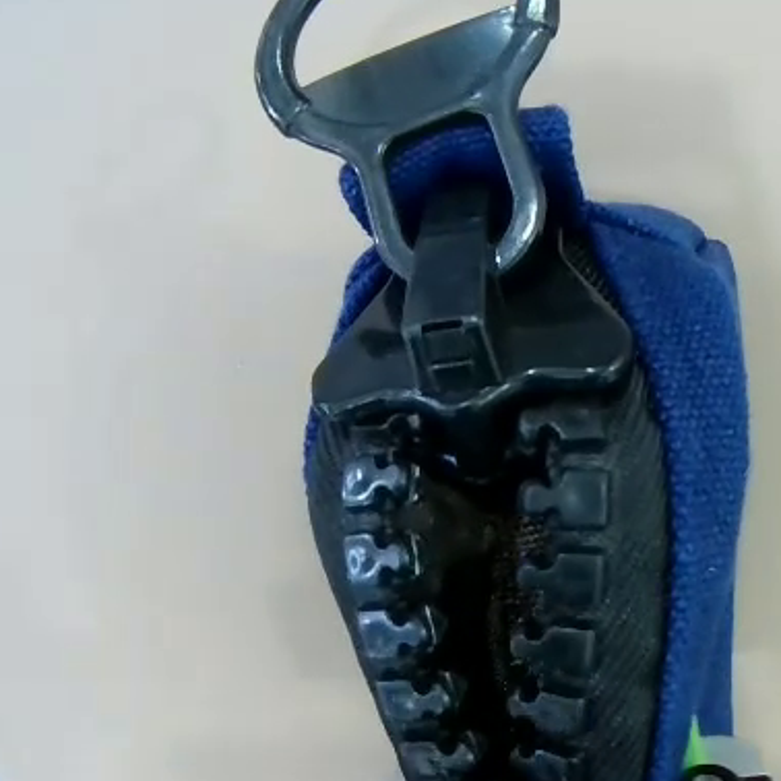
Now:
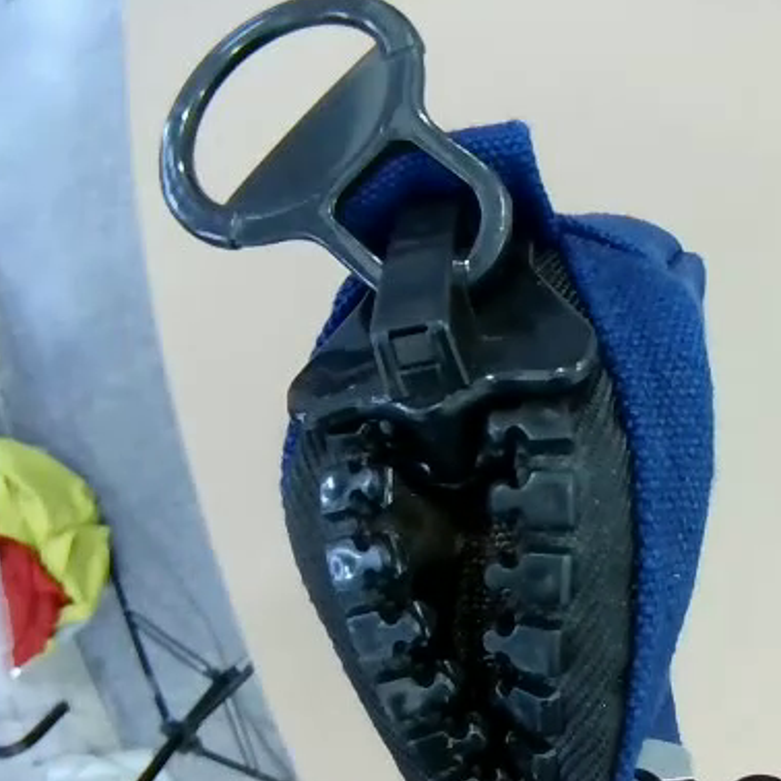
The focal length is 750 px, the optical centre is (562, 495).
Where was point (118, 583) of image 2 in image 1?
hidden
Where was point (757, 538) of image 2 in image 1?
out of view
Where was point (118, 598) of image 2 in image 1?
hidden
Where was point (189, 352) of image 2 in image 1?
out of view
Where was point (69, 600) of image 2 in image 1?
hidden
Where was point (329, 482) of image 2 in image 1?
moved
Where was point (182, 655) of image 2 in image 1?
hidden
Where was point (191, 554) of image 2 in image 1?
hidden
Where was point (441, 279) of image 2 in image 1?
on the gripper
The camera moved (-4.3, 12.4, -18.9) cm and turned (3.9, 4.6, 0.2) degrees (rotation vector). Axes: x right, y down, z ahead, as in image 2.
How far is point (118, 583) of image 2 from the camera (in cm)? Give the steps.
Same point in image 1: hidden, so can't triangulate
Depth: about 133.0 cm
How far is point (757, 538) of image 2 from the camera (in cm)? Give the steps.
Same point in image 1: out of view, so can't triangulate
Depth: about 39.9 cm
